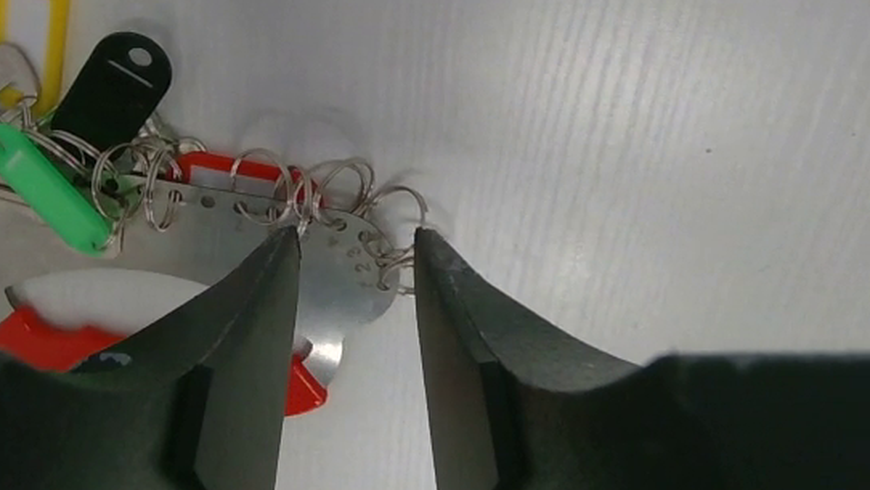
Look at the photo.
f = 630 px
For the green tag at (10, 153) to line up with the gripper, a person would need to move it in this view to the right.
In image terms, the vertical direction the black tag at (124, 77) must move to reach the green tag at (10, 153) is down.
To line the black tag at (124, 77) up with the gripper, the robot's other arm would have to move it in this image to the right.
